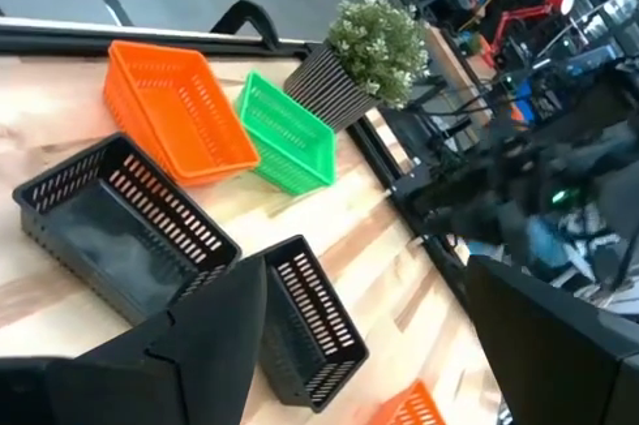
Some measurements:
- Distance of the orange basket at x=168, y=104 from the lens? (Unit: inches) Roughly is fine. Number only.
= 19
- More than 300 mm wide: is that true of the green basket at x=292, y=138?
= No
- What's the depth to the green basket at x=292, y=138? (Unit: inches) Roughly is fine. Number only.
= 25
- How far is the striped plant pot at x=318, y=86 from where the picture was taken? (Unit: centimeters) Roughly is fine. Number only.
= 68
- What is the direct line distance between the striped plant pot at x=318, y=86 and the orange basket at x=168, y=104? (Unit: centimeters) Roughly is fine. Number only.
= 26
